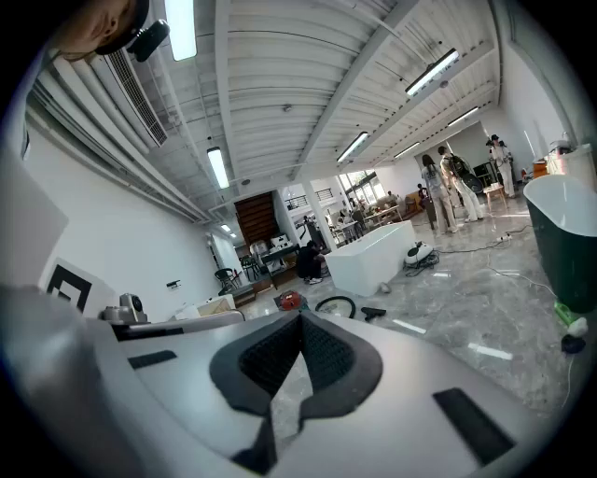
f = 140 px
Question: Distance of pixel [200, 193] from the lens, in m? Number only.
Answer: 2.94

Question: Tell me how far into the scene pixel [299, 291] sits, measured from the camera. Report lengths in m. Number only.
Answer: 2.65

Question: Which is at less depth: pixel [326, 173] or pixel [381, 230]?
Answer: pixel [381, 230]

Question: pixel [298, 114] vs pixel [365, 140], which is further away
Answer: pixel [365, 140]

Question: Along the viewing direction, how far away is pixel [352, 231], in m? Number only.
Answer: 4.33

